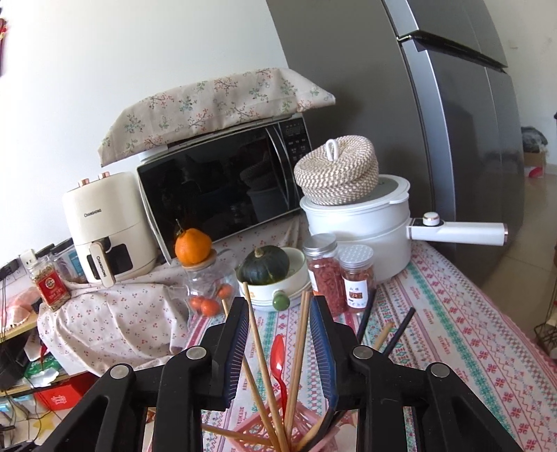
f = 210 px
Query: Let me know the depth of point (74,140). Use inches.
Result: about 28.5 in
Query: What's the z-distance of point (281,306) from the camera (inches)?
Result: about 17.3 in
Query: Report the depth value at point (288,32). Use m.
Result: about 0.782 m
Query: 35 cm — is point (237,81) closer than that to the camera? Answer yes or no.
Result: no
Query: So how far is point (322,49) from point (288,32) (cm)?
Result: about 23.3 cm
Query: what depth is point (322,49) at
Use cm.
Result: about 68.2 cm
